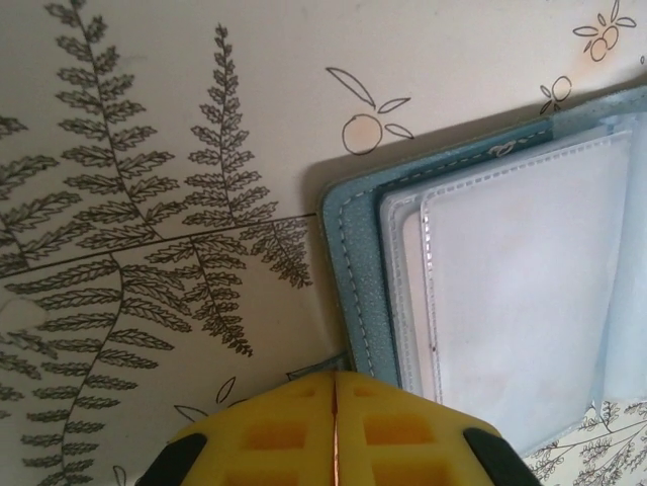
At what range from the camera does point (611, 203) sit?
103 mm

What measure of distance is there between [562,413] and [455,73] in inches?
4.36

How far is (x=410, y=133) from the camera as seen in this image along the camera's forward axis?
81 millimetres

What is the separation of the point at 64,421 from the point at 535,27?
124 mm

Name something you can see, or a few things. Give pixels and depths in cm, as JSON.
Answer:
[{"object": "card holder", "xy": [354, 294], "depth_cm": 8.4}]

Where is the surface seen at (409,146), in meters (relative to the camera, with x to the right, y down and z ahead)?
(0.017, -0.020, 0.082)

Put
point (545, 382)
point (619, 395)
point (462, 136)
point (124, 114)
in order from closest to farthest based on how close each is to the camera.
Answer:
point (124, 114) < point (462, 136) < point (545, 382) < point (619, 395)

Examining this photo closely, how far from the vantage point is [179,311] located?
75mm

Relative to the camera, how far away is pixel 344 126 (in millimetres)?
75

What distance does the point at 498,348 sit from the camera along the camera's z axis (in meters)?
0.101

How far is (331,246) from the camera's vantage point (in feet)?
0.256

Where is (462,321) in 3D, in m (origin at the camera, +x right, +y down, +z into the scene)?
(0.032, 0.018, 0.093)

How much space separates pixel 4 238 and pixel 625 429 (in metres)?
0.220

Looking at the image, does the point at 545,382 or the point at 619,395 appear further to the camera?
the point at 619,395

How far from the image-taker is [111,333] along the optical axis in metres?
0.072

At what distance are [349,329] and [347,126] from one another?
0.042 meters

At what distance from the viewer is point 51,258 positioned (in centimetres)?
6.4

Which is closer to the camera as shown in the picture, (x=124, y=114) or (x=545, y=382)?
(x=124, y=114)
